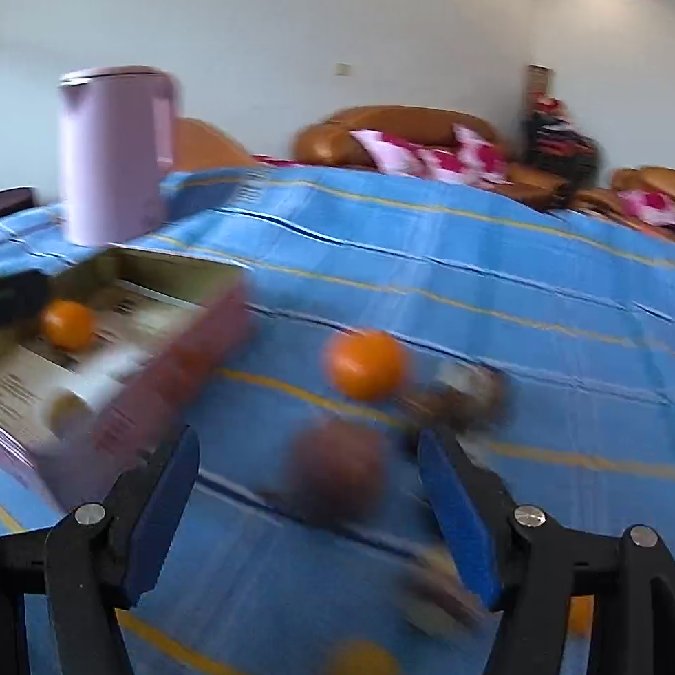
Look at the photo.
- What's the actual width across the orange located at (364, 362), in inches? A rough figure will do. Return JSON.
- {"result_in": 2}
